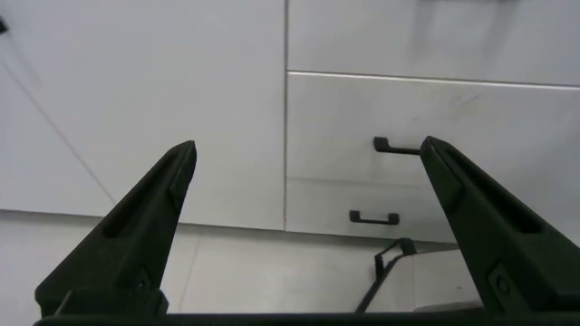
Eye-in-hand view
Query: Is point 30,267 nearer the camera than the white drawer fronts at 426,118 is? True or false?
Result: False
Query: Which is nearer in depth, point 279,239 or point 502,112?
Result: Point 502,112
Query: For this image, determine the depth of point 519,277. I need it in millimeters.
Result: 77 millimetres
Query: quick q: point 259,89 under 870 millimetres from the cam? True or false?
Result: True
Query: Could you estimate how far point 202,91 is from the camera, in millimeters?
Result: 414 millimetres
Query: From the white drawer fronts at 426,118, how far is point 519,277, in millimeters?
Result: 380 millimetres
